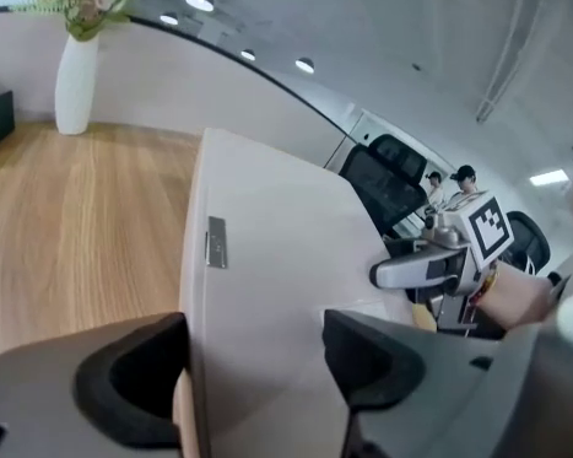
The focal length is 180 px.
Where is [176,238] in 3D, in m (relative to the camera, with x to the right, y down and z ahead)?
(-0.126, 0.012, 0.189)

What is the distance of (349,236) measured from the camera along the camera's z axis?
0.16 metres

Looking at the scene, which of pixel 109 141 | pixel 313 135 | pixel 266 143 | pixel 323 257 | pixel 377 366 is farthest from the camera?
pixel 313 135

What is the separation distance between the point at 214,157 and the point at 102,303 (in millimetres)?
151

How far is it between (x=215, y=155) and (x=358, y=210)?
0.16 metres

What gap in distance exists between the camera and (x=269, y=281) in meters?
0.10

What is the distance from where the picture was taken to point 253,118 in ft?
1.83

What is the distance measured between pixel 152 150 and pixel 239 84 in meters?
0.33

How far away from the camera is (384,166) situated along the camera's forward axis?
1022mm

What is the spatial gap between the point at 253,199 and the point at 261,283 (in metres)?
0.06

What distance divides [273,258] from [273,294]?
21mm

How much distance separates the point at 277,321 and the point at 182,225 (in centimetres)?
18.1

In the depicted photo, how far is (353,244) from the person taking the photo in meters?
0.16

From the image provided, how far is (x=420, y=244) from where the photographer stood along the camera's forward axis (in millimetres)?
234

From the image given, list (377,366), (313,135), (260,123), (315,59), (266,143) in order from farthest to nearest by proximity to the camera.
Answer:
1. (315,59)
2. (313,135)
3. (266,143)
4. (260,123)
5. (377,366)

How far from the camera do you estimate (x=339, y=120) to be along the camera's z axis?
17.770 ft

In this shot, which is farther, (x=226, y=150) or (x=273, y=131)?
(x=273, y=131)

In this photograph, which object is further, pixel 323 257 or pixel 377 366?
pixel 323 257

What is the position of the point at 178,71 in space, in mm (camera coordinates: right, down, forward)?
(-240, -375, 305)

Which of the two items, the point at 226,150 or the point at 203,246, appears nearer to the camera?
the point at 203,246

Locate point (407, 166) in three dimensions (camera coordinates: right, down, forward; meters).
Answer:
(0.692, -0.342, 0.944)

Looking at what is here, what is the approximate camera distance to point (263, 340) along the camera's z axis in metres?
0.08

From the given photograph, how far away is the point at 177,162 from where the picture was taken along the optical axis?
0.31 metres
